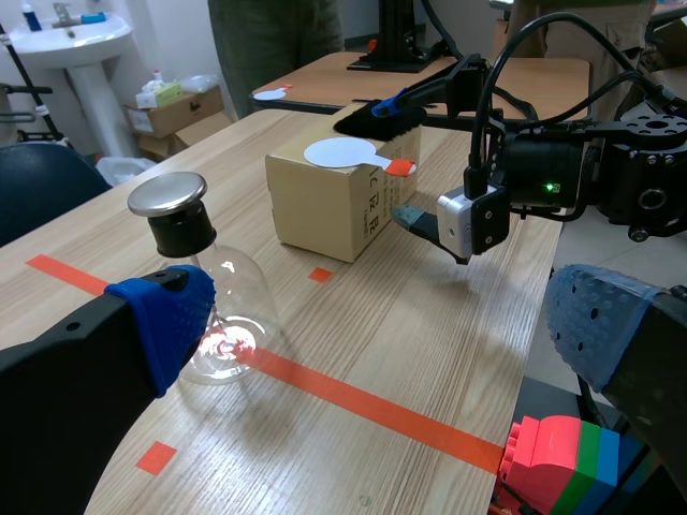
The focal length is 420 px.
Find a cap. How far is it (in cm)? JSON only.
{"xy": [167, 199], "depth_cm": 25.7}
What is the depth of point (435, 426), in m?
0.295
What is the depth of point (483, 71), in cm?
31.8
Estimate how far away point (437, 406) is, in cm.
30.8
